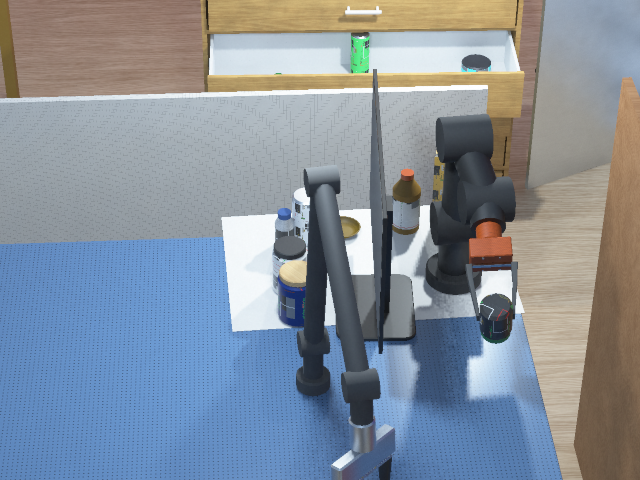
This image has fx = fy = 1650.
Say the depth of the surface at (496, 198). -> 3.38 metres.
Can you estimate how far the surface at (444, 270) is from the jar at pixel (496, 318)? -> 0.42 metres.
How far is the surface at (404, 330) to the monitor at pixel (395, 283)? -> 0.16 metres.
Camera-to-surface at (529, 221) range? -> 5.04 metres.
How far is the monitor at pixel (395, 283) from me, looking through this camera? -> 3.62 metres.
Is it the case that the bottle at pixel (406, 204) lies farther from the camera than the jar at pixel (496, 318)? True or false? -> True.
